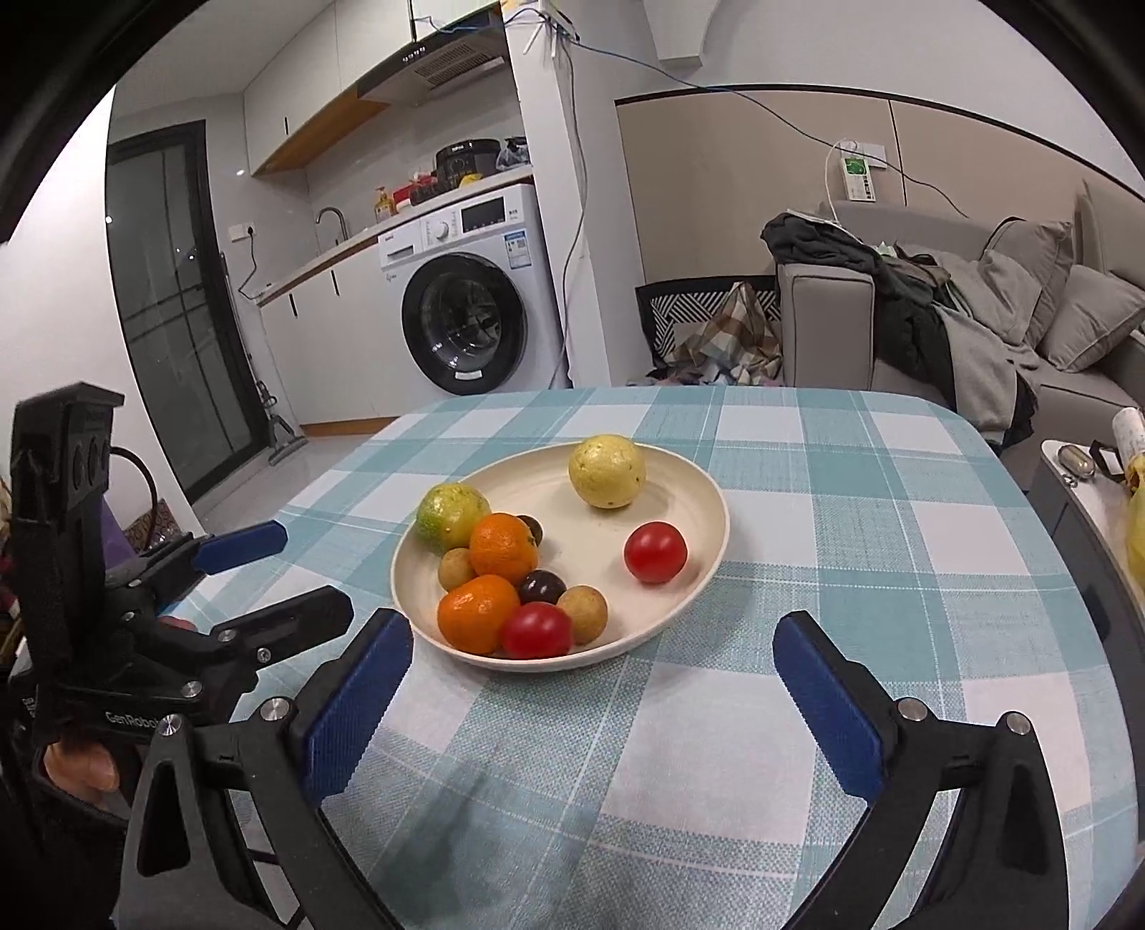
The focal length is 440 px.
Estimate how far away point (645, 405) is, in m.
0.443
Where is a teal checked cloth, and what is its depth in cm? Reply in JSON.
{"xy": [658, 786], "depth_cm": 13.8}
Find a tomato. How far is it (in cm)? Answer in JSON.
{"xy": [653, 550], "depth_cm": 21.3}
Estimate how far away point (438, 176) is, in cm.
128.8
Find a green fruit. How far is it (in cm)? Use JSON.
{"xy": [447, 518], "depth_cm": 23.9}
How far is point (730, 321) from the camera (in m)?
1.406
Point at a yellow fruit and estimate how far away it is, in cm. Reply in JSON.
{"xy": [606, 466], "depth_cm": 26.3}
